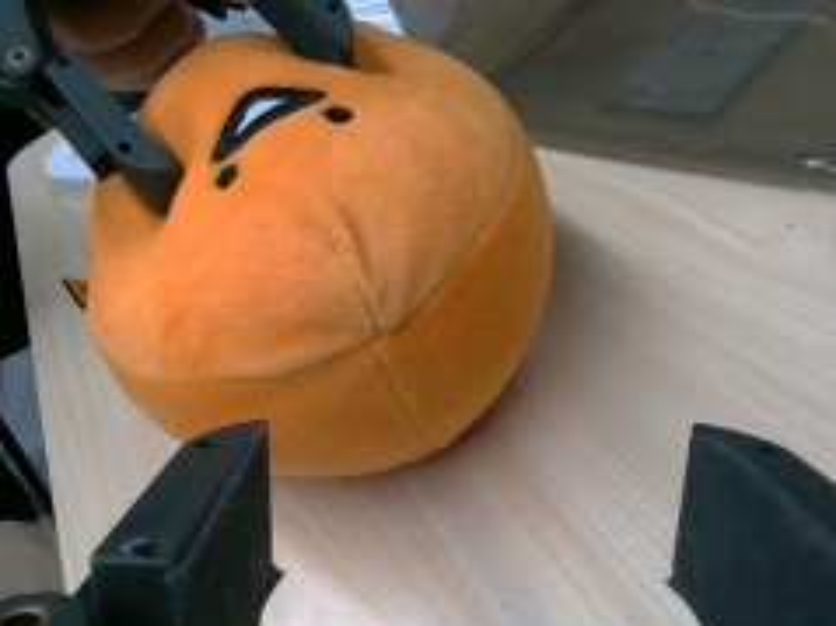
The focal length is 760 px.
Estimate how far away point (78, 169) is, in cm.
45.4
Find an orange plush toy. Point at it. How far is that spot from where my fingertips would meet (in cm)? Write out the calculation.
Where the fingertips would meet: pixel (461, 464), depth ≈ 11.2 cm
Orange plush toy: pixel (316, 306), depth ≈ 15.1 cm
Ahead = object depth - fingertip depth = 15.1 - 11.2 = 3.9 cm
Right of the fingertips ≈ -2.6 cm
Down from the fingertips ≈ -2.9 cm
Straight-line distance = √(ahead² + right² + down²) = √(3.9² + (-2.6)² + (-2.9)²) = 5.5 cm
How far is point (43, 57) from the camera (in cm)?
17.6
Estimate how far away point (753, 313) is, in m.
0.204
